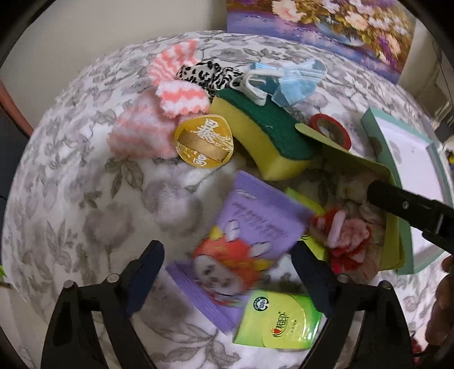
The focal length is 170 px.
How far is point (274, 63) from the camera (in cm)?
21.6
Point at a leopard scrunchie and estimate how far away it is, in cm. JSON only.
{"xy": [204, 74], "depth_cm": 13.7}
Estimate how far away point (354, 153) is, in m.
0.17
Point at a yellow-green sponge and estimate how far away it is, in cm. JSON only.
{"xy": [263, 141], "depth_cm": 12.0}
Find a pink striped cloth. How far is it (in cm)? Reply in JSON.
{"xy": [159, 119], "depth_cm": 14.0}
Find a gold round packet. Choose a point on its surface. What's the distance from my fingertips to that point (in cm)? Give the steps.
Where the fingertips would meet: at (225, 240), depth ~ 13.1 cm
Gold round packet: at (204, 141), depth ~ 13.7 cm
Forward = object depth - fingertip depth = 13.7 - 13.1 = 0.6 cm
Right of the fingertips ~ -1.7 cm
Down from the fingertips ~ -7.8 cm
Straight-line distance = sqrt(forward**2 + right**2 + down**2) = sqrt(0.6**2 + (-1.7)**2 + (-7.8)**2) = 8.0 cm
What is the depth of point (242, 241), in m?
0.10
